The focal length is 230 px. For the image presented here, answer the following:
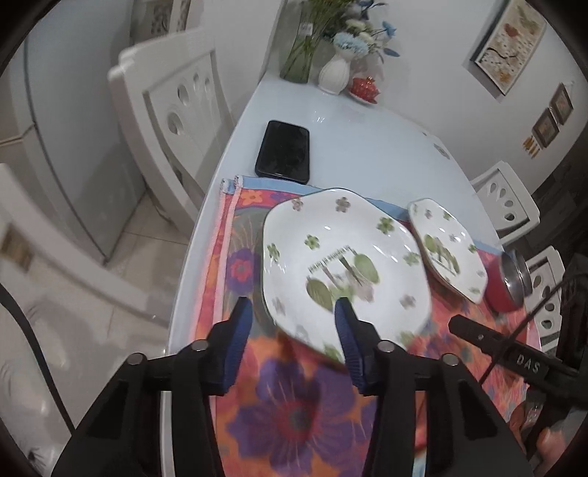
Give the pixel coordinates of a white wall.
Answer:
(422, 54)

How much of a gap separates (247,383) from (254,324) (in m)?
0.052

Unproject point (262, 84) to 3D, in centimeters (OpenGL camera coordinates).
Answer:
(-7.8, 43.8, -50.2)

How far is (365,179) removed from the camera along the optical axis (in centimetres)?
36.4

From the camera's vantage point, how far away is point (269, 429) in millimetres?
136

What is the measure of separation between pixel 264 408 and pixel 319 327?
86 millimetres

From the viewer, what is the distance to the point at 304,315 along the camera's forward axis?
0.191 metres

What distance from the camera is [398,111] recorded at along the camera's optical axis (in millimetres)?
724

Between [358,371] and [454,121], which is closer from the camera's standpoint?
[358,371]

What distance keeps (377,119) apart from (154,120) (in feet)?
2.076

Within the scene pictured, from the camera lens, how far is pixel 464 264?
310 mm

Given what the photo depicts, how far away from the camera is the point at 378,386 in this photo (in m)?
0.064

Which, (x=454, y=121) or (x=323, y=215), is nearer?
(x=323, y=215)

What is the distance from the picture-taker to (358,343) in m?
0.080

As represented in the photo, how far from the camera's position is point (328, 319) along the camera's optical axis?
7.90 inches

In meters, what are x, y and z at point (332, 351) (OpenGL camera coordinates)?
(0.032, -0.084, -0.161)

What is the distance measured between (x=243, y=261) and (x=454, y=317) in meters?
0.206

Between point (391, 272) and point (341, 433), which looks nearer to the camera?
point (341, 433)
